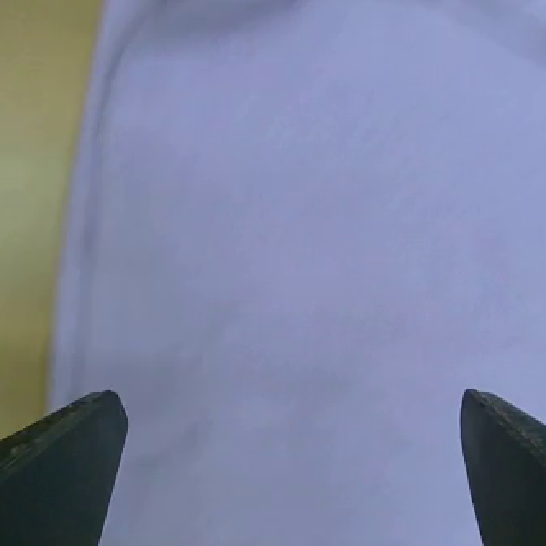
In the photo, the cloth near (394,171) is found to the right of the gripper.
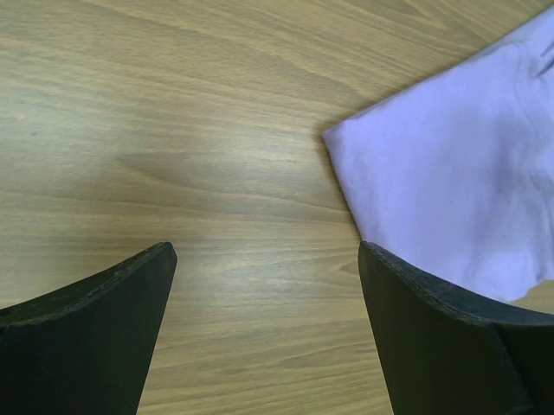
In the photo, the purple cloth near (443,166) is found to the right of the gripper.
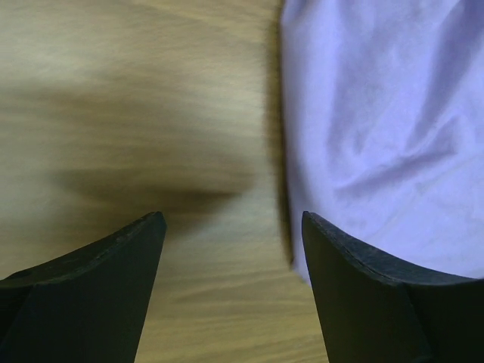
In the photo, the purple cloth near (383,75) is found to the right of the gripper.
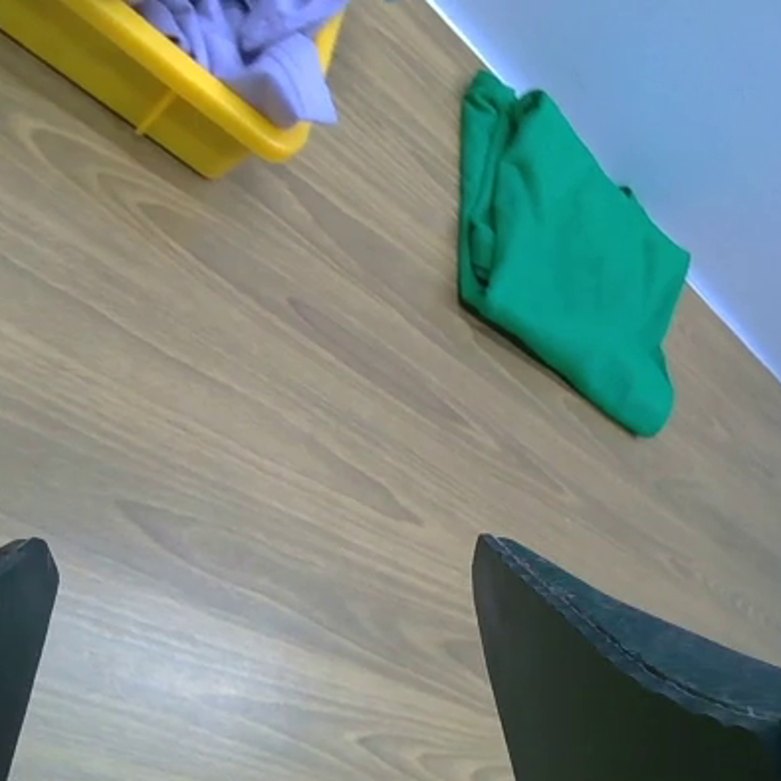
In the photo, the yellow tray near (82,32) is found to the left of the gripper.
